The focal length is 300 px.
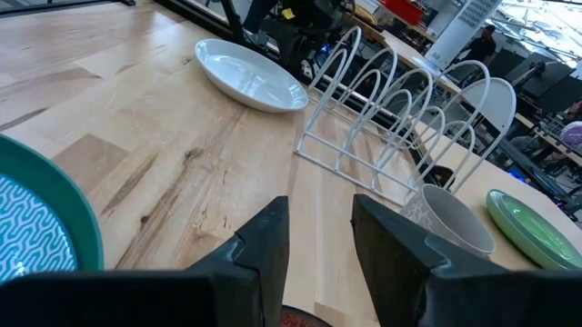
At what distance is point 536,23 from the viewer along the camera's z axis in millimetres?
4270

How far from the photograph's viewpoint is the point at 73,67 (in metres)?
0.36

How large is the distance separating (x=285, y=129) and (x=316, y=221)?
200 mm

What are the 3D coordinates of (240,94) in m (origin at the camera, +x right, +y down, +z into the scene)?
(-0.079, -0.111, 0.479)

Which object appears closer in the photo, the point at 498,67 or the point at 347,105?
the point at 347,105

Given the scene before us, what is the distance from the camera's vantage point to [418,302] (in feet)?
0.20

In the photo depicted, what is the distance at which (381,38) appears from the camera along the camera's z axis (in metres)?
2.15

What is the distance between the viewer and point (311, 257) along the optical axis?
0.32 metres

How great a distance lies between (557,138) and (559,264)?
319.6cm

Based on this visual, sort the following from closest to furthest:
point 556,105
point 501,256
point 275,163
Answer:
point 275,163 < point 501,256 < point 556,105

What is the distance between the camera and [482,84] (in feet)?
1.79

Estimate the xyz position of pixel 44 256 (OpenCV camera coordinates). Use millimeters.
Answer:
(-147, 57, 174)

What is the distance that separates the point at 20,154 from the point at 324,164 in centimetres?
36.5

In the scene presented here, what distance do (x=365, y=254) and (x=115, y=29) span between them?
1.841ft

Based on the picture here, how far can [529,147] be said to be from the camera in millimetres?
3174

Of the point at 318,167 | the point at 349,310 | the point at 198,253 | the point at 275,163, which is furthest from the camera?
the point at 318,167

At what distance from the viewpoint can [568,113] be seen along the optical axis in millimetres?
3159

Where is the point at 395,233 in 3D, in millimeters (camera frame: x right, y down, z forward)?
(26, 18, 72)

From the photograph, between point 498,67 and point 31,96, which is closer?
point 31,96

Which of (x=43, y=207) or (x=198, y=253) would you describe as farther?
(x=198, y=253)

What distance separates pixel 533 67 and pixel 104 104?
4.46m

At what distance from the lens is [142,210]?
25.8cm

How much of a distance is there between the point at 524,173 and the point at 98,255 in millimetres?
3506
